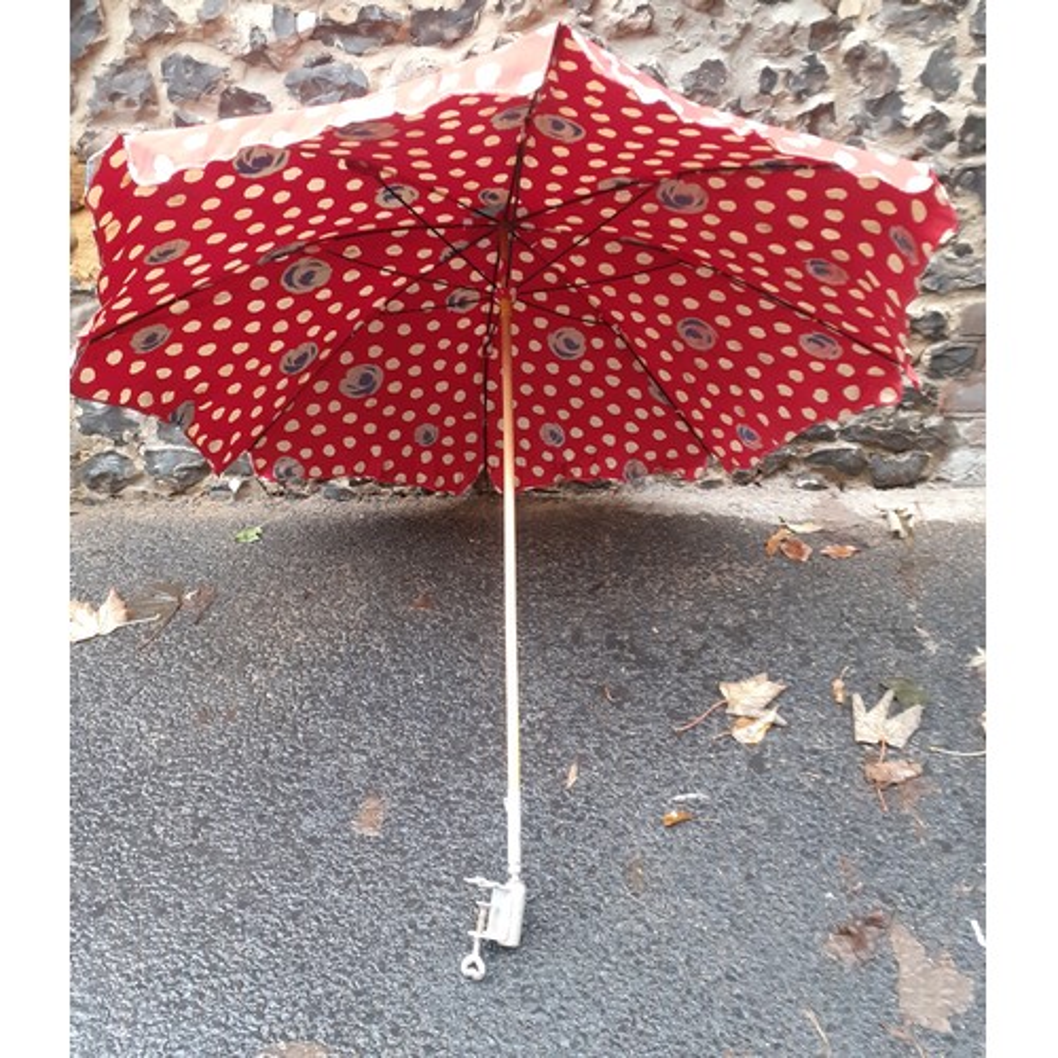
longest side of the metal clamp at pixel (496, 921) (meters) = 0.13
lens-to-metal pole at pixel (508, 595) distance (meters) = 1.68
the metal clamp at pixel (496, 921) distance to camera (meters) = 1.49
